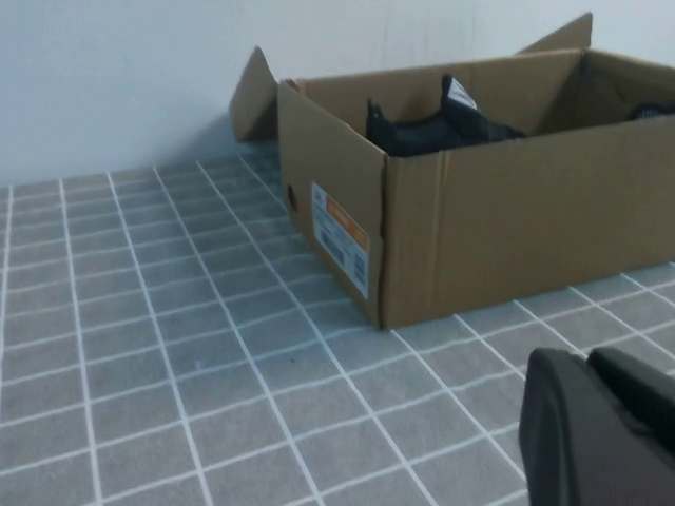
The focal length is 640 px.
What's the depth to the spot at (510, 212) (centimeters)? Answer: 41.8 cm.
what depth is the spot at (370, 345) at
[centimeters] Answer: 41.7 cm.
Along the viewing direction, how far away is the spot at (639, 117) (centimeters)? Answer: 56.8 cm.
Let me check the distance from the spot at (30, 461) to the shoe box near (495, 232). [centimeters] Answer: 30.4 cm.
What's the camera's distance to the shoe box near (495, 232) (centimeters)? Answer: 42.2 cm.
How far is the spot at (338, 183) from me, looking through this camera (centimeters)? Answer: 44.5 cm.
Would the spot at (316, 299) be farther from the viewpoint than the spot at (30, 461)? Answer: Yes.
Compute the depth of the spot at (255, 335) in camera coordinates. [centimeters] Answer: 42.9 cm.
